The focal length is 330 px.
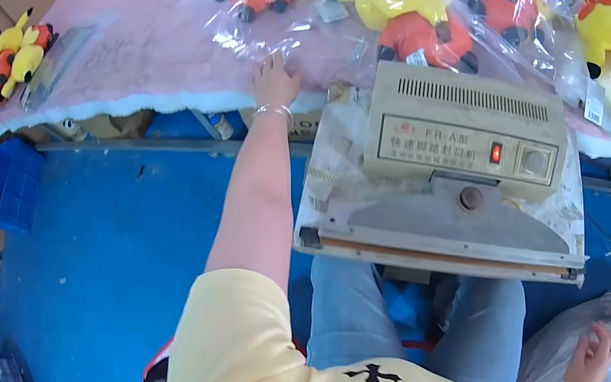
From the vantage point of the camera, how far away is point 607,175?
40.20 inches

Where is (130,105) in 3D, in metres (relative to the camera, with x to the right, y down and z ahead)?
(-0.465, -0.220, 0.751)

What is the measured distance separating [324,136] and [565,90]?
47.7 cm

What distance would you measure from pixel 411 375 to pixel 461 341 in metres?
0.367

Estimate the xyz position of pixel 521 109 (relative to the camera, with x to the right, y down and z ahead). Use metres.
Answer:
(0.311, -0.125, 0.397)

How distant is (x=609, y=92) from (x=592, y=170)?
0.836m

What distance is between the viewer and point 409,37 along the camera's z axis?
49.1 cm

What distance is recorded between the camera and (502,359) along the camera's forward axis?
0.479 meters

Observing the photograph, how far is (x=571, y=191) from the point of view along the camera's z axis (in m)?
0.431

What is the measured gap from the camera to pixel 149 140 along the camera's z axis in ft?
4.792

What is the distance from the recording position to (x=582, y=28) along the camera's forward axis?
1.456 feet

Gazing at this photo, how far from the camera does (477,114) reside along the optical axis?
16.06 inches

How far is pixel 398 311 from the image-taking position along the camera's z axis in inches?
40.76

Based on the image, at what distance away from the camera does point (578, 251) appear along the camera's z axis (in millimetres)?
398

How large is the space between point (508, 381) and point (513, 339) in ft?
0.299

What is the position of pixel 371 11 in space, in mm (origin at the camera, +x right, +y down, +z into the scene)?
(106, -331, 532)
